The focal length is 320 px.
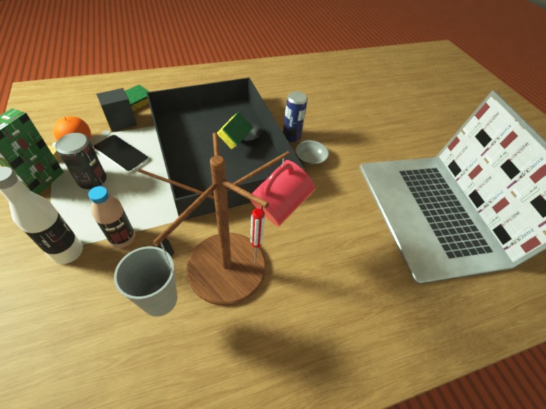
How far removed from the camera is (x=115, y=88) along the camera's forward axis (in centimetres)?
101.4

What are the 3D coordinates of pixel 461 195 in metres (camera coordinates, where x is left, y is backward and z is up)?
(-0.479, -0.823, 0.023)

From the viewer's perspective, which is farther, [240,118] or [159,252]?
[240,118]

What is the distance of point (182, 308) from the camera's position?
0.609 meters

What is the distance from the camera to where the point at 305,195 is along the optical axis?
1.785 feet

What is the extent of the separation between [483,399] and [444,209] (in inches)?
37.70

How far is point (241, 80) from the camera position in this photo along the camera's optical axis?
0.964 meters

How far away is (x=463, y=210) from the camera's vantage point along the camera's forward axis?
790 millimetres

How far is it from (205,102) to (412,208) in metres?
0.660

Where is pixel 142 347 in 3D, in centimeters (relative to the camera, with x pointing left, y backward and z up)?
(22.6, -56.2, -25.0)

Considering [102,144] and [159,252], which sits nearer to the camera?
[159,252]

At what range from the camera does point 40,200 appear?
0.543 metres

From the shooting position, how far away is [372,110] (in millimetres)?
1042

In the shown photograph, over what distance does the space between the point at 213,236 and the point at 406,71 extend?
3.247 ft

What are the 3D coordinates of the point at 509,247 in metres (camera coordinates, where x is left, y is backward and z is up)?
(-0.519, -0.708, -0.094)

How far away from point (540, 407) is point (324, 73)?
1.512 meters

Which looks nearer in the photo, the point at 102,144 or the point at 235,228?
the point at 235,228

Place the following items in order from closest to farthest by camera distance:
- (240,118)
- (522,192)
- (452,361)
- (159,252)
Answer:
(159,252)
(452,361)
(522,192)
(240,118)

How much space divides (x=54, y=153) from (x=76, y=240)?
289 millimetres

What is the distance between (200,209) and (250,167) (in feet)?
0.627

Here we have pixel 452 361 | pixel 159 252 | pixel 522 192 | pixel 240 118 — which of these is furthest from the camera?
pixel 240 118

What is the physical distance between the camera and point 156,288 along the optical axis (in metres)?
0.524

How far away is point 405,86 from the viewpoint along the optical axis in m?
1.143
